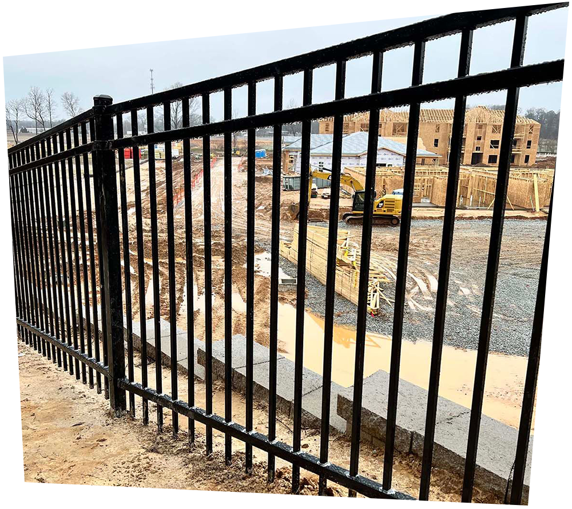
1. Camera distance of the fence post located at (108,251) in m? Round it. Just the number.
2.6
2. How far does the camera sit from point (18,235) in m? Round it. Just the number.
3.6
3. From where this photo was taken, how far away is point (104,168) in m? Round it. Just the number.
2.5
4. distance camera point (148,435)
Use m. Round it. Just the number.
2.5
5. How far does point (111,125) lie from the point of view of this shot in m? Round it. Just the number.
2.5
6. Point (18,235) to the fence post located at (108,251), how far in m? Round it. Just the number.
1.3
